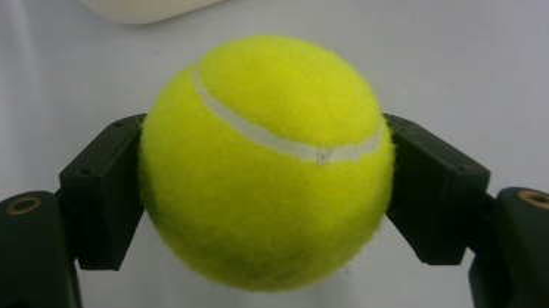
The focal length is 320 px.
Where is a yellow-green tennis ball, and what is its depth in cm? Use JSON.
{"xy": [267, 145], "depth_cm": 6.8}
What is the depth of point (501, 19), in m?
0.16
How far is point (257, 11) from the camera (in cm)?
16.1
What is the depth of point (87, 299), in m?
0.15
